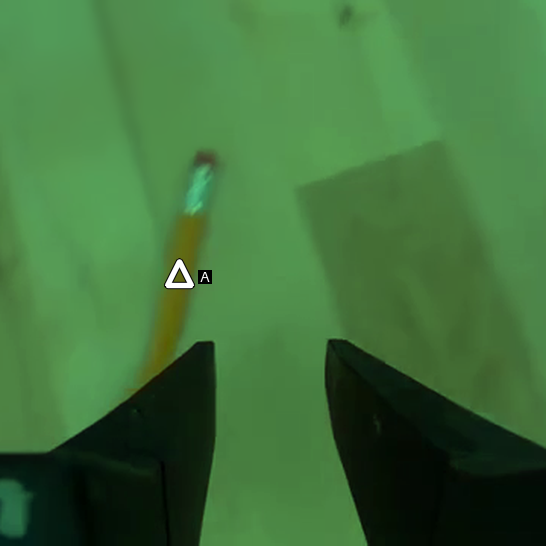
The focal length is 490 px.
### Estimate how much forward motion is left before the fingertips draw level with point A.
Point A: 0.043 m.

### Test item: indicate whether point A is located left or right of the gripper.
I'd say left.

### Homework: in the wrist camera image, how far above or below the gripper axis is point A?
That's 0.006 m up, gripper frame.

